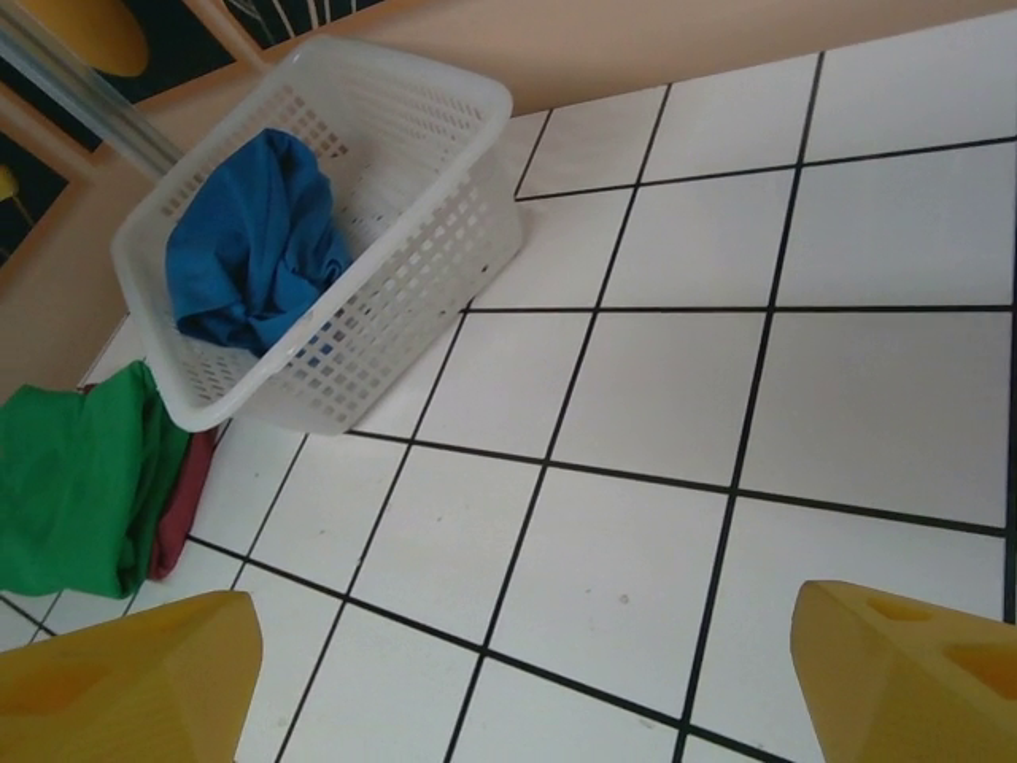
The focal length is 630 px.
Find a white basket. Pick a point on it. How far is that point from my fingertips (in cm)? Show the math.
Where the fingertips would meet: pixel (521, 619), depth ≈ 9.3 cm
White basket: pixel (401, 127), depth ≈ 51.9 cm
Forward = object depth - fingertip depth = 51.9 - 9.3 = 42.6 cm
Right of the fingertips ≈ -9.1 cm
Down from the fingertips ≈ -25.0 cm
Distance = √(forward² + right² + down²) = √(42.6² + (-9.1)² + (-25.0)²) = 50.2 cm
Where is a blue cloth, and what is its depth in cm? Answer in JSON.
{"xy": [256, 247], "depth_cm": 45.4}
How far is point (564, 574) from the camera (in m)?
0.304
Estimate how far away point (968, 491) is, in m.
0.240
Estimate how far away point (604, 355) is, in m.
0.358
